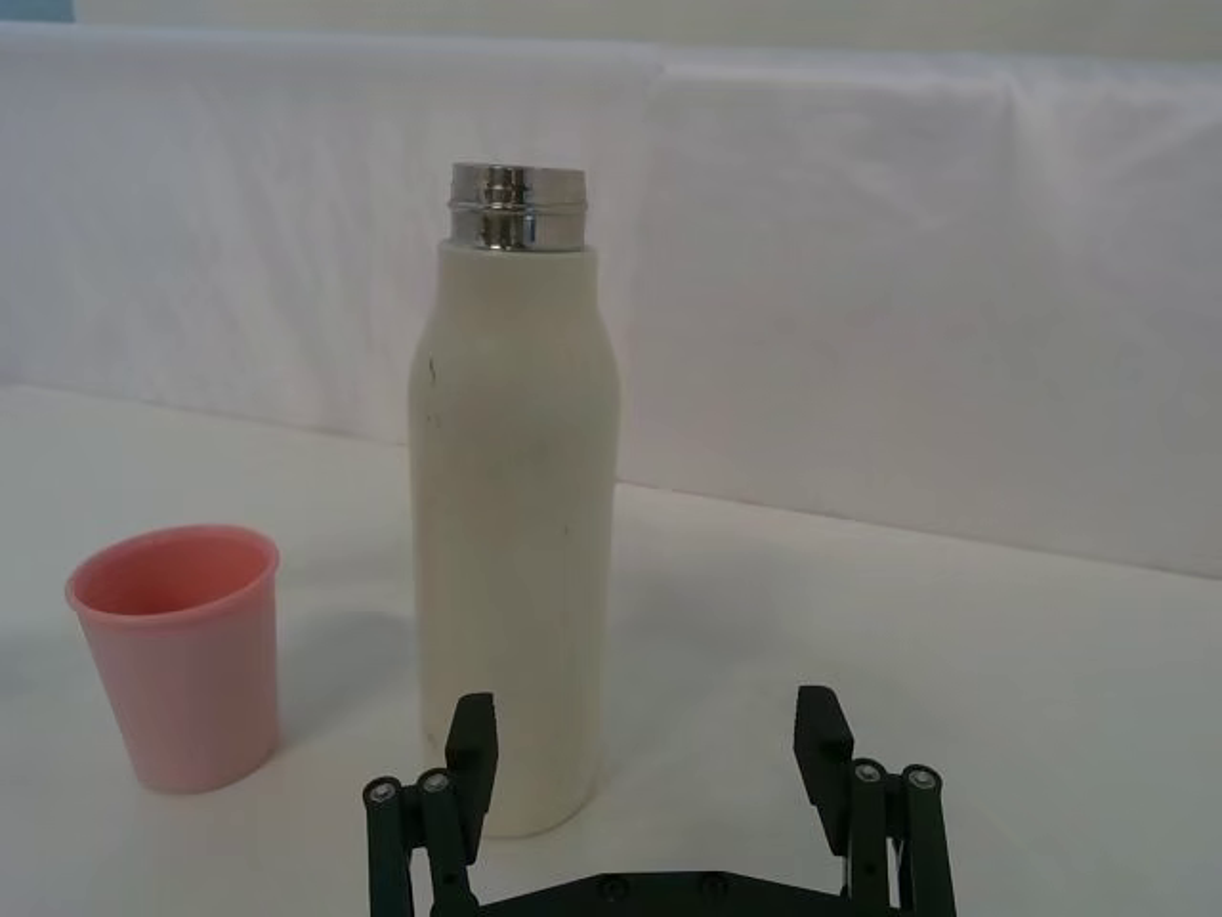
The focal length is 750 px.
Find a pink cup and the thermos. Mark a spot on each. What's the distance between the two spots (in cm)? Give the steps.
Pink cup: at (176, 652), depth: about 25.0 cm
Thermos: at (516, 516), depth: about 22.3 cm
Offset across the image: about 12.7 cm
Depth offset = 25.0 - 22.3 = 2.7 cm
Distance = sqrt(offset across the image^2 + depth offset^2) = sqrt(12.7^2 + 2.7^2) = 13.0 cm
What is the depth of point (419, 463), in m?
0.228
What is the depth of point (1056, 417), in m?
0.474
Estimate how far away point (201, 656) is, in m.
0.255
